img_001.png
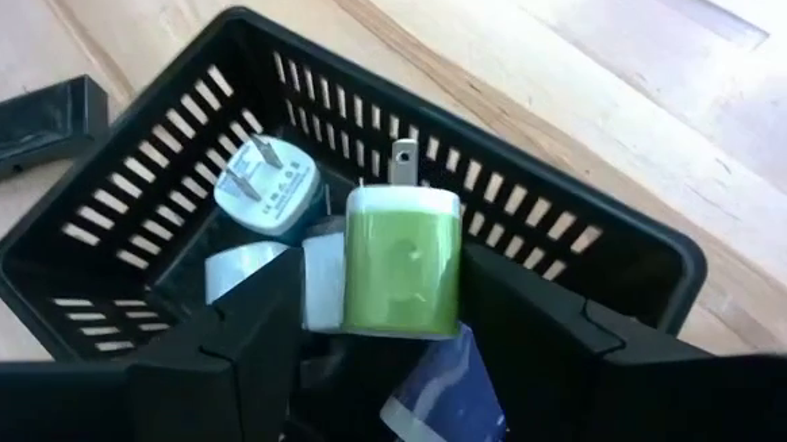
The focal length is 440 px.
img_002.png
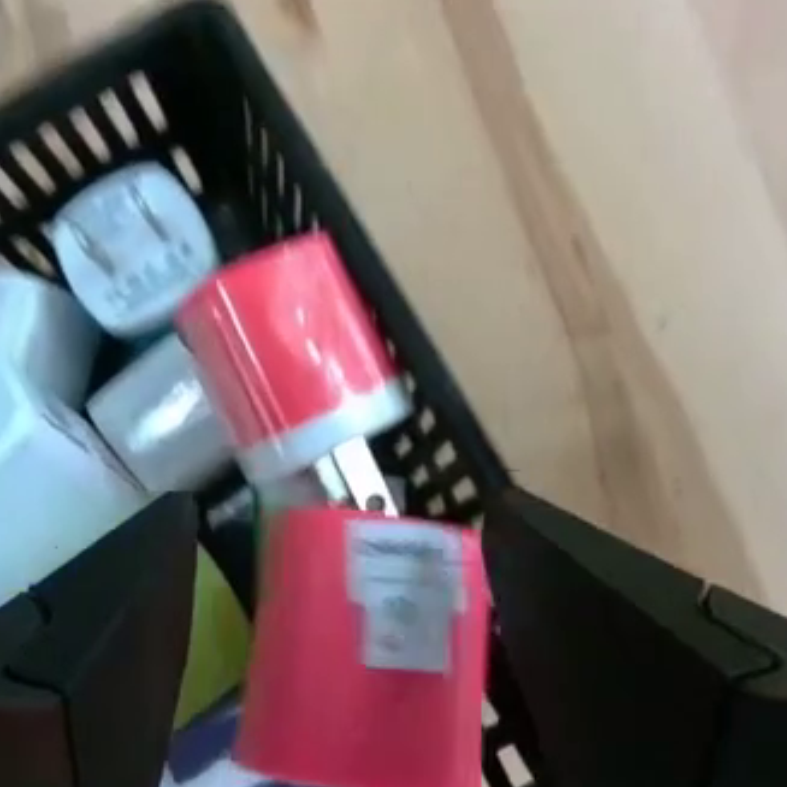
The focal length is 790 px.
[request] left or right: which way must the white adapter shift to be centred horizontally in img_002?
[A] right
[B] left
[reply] A
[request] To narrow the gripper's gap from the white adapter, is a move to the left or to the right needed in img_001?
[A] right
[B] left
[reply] B
